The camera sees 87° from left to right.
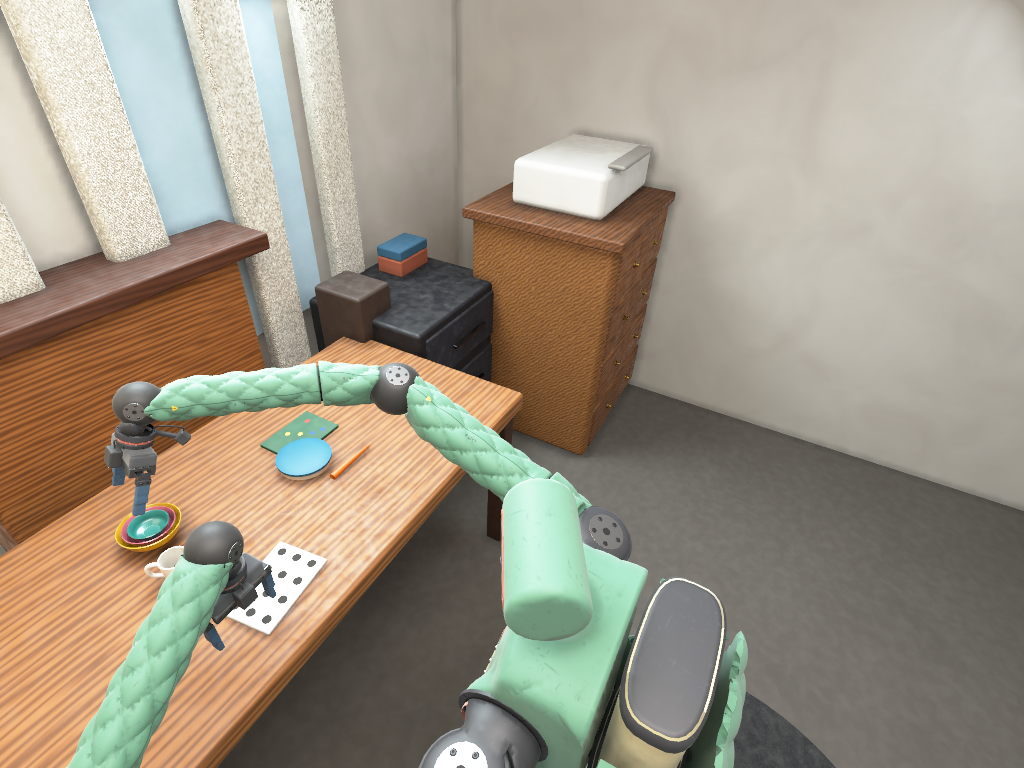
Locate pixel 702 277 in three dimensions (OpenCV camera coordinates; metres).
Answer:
(1.023, -0.572, 2.912)

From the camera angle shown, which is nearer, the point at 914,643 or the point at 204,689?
the point at 204,689

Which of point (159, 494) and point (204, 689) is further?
point (159, 494)

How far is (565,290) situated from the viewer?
2421mm

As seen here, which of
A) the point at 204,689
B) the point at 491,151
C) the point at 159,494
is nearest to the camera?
the point at 204,689

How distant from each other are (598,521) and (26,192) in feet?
5.688

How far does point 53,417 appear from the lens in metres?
1.494

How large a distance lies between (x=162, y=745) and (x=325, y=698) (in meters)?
0.914

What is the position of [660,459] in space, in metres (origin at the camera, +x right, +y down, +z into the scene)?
(0.803, 0.408, 2.931)

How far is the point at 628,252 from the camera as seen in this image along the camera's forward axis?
7.666 feet

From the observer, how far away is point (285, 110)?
2045 mm

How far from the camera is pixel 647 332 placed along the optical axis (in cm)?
323.5

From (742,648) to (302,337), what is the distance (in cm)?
210.9

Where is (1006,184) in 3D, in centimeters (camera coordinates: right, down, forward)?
(196.5, -79.3, 215.4)

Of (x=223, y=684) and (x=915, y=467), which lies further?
(x=915, y=467)

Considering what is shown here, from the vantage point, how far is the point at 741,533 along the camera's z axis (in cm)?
255.0

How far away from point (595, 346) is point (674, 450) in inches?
35.21

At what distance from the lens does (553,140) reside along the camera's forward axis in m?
2.913

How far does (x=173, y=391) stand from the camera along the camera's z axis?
106.1 centimetres

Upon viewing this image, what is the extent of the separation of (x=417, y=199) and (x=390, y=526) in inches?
82.10

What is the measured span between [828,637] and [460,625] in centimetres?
145.9

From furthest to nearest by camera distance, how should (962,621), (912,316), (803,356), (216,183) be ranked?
(803,356), (912,316), (962,621), (216,183)

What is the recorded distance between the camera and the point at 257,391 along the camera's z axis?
1.106 metres
